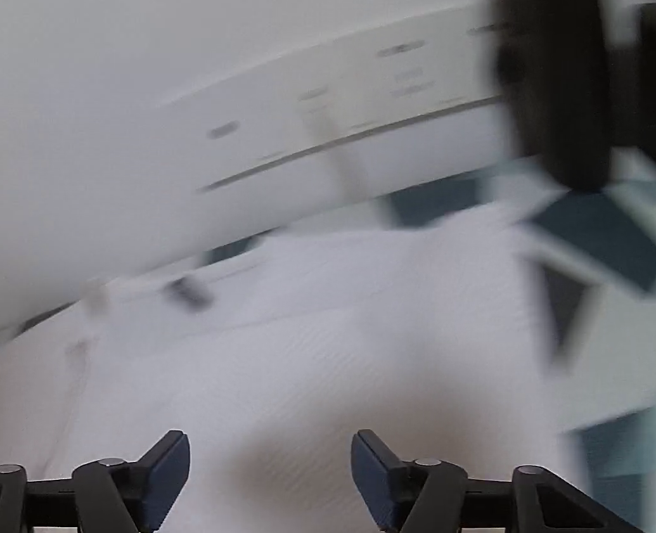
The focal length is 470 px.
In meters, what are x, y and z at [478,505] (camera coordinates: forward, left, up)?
(0.077, -0.029, -0.043)

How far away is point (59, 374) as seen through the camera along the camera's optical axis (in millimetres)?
371

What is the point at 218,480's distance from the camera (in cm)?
25.0

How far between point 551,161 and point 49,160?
0.470 m

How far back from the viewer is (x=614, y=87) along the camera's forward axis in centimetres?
31.0

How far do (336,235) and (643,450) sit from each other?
0.277 meters

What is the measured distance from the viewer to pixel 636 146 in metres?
0.395

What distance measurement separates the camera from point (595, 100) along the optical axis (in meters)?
0.316

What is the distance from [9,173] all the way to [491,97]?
19.03 inches

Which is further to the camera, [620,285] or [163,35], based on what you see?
[163,35]

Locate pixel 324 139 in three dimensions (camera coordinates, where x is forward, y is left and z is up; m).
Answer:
(0.423, 0.002, 0.117)

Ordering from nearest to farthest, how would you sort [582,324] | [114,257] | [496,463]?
[496,463]
[582,324]
[114,257]

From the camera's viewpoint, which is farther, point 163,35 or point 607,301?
point 163,35

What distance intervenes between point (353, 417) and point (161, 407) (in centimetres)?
13.9

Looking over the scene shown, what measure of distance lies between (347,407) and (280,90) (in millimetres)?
274

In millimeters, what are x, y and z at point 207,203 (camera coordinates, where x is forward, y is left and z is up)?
(454, 117, 64)

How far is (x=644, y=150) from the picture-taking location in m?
0.386

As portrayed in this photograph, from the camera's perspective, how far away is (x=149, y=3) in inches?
13.31

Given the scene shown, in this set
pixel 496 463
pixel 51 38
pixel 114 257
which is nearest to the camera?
pixel 496 463

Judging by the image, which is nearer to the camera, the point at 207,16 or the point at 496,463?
the point at 496,463

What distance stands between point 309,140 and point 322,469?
11.47 inches

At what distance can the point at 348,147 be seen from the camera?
429 mm

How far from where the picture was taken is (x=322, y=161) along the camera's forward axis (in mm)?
436
